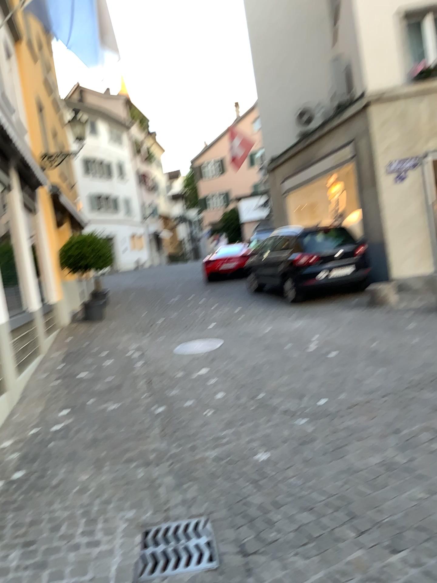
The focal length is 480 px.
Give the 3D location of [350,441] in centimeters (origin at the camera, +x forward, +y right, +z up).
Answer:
(340, 94, -110)

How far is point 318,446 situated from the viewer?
3391mm

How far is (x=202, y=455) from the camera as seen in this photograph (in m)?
3.49

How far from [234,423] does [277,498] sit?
131 centimetres

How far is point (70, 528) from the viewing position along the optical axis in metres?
2.71

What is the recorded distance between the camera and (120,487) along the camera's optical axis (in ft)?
10.4

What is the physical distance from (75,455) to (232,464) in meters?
1.29

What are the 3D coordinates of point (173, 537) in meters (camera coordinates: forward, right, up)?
(2.56, -0.24, -1.33)

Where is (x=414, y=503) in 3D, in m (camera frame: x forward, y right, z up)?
(2.55, 1.04, -1.15)

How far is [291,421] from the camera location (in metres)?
3.94

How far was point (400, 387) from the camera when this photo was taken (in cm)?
441

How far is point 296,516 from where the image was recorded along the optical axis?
2.54 m

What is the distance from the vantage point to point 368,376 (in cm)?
485

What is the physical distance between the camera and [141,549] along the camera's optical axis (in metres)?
2.48
